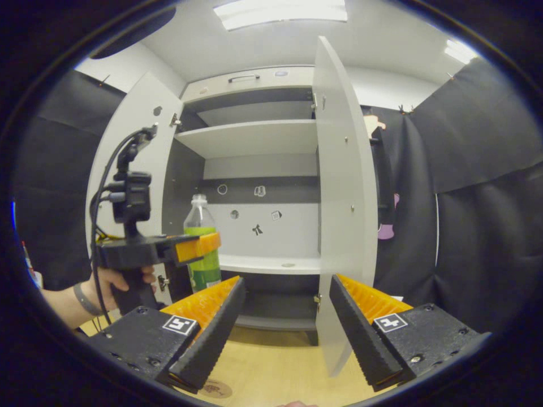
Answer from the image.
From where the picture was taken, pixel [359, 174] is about 17.1 centimetres away.
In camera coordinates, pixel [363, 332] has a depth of 6.1 centimetres.
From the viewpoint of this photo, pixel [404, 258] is 77.9 centimetres away.
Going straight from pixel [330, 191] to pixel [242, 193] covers 48.2 centimetres.
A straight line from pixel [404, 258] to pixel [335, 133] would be 96.2 centimetres long.
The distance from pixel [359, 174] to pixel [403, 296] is 115.2 centimetres.
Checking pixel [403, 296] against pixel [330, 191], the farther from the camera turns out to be pixel [403, 296].
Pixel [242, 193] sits 74.1 centimetres from the camera.
